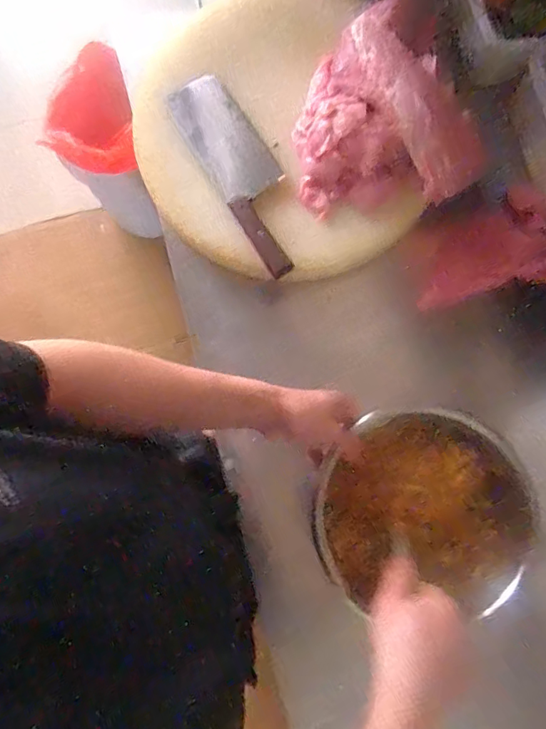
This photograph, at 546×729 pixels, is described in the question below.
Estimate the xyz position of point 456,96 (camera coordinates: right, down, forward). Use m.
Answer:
(0.222, -0.324, 0.574)

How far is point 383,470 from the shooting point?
53.7 centimetres

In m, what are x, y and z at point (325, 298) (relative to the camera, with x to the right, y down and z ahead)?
(0.071, -0.090, 0.647)

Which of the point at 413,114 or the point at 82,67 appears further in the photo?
the point at 82,67

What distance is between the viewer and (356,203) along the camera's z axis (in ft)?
1.979

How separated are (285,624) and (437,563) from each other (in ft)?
0.618

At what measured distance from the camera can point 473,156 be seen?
59.0cm

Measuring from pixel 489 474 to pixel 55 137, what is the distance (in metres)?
1.091

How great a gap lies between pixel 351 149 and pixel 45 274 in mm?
1168

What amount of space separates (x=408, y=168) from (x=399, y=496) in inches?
15.25

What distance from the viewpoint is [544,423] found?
65.2 centimetres

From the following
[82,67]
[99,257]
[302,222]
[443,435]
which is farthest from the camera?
[99,257]

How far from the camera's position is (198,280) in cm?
64.8

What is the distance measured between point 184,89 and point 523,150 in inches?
17.61

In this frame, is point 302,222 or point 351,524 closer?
point 351,524

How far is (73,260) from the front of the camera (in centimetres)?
143.2

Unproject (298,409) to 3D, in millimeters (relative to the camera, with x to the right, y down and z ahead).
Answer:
(24, 44, 465)

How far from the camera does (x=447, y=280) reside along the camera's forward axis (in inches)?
25.47

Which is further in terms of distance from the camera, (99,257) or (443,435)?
(99,257)

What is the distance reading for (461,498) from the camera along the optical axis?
545 millimetres

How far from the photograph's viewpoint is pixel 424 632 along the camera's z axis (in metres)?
0.404

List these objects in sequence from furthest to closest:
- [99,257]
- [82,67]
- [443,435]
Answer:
[99,257] > [82,67] > [443,435]

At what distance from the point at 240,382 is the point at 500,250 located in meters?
0.421
